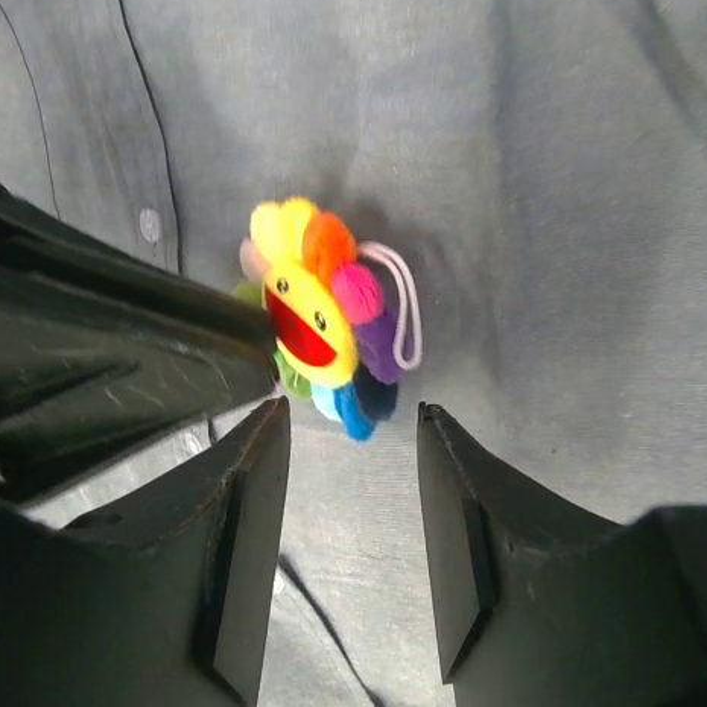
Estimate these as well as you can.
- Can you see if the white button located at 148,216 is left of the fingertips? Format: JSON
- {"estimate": true}
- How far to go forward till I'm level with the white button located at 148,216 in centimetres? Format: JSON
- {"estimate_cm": 8.5}
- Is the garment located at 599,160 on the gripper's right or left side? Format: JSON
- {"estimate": "right"}
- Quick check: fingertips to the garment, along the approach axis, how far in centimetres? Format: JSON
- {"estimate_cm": 2.9}
